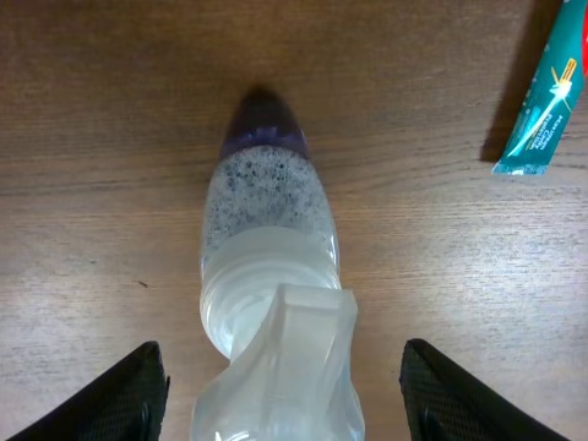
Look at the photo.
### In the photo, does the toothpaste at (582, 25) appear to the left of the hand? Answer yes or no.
no

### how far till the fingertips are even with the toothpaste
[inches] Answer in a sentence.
The approach-axis offset between the TCP and the toothpaste is 5.3 inches.

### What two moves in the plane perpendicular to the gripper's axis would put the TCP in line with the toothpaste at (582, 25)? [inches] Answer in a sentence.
The in-plane displacement from the gripper axis to the toothpaste at (582, 25) amounts to 5.4 inches right and 2.9 inches up.

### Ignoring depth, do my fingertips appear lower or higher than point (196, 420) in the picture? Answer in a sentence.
The fingertips are higher in the picture.

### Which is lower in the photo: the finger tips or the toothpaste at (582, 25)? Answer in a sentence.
In the photo, the finger tips appear lower than the toothpaste at (582, 25).

